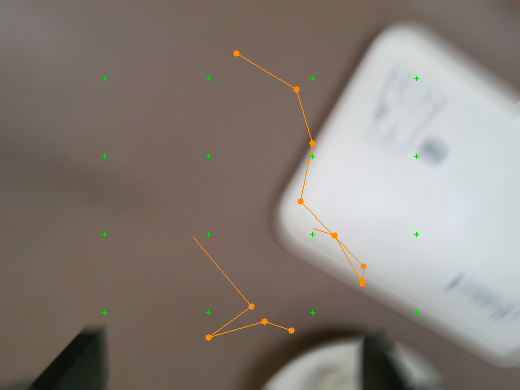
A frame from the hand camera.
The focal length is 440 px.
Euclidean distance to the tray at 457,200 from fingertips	0.308 m
